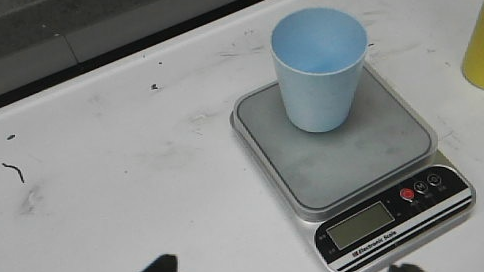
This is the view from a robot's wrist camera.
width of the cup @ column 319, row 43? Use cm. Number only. 6.4
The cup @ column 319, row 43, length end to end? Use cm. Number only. 9.9
